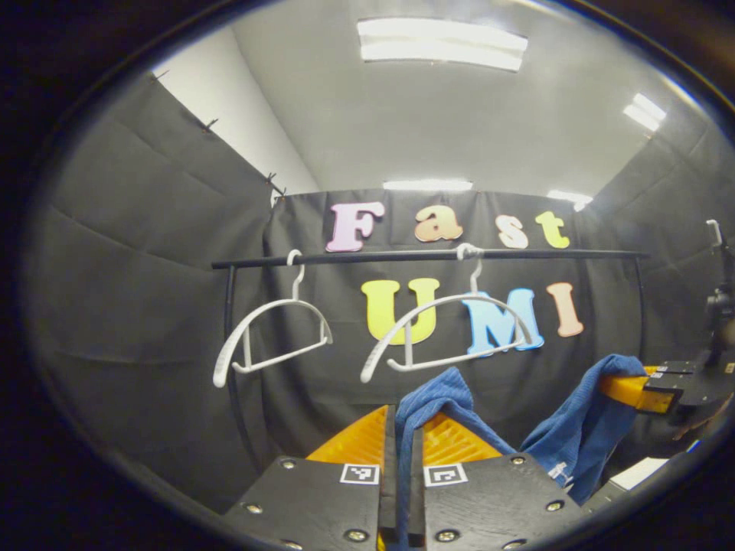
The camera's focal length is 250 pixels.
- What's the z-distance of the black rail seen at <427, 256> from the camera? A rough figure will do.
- 39 centimeters
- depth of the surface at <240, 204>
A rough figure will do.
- 105 centimeters
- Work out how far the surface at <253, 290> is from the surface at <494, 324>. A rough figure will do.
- 107 centimeters
